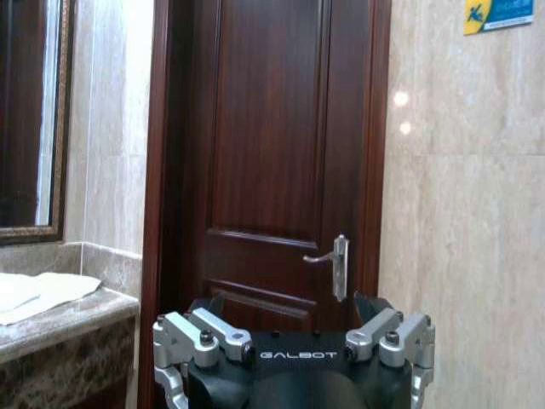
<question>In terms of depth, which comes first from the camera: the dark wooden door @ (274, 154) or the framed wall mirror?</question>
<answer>The dark wooden door</answer>
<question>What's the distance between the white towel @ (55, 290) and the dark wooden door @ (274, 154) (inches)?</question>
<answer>33.0in</answer>
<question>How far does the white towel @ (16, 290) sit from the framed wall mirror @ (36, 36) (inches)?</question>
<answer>49.3in</answer>
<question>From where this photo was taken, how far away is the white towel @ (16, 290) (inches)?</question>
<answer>34.0in</answer>
